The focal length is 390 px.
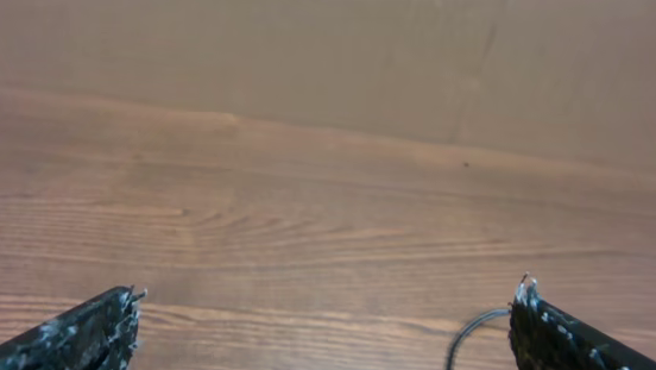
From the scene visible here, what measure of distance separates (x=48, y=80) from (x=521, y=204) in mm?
720

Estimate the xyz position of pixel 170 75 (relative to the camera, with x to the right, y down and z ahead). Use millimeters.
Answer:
(-240, -167, 583)

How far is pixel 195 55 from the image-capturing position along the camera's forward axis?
22.39 inches

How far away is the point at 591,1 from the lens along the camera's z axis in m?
0.565

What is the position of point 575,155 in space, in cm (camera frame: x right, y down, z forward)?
(46.5, -5.6, 71.6)

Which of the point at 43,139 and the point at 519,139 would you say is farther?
the point at 519,139

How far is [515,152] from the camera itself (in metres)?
0.685

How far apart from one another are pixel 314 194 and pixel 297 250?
0.102m

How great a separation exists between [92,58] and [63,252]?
0.351 m

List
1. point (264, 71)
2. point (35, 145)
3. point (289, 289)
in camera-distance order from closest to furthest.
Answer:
point (289, 289) → point (35, 145) → point (264, 71)

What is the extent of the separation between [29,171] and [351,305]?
0.375 m

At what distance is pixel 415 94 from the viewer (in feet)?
2.061

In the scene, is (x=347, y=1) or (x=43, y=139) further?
(x=347, y=1)

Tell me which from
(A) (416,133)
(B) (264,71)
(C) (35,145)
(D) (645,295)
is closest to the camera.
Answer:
(D) (645,295)

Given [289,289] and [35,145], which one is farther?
[35,145]

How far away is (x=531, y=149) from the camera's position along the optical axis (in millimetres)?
701

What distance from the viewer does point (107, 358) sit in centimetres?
8.4

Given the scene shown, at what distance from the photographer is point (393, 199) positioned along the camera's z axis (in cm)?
49.5

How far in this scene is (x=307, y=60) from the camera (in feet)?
1.918

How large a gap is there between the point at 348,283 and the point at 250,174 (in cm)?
20.1

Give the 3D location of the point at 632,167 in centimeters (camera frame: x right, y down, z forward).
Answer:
(58.3, -3.4, 72.7)

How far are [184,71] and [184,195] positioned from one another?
0.797 ft

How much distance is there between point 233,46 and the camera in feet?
1.856
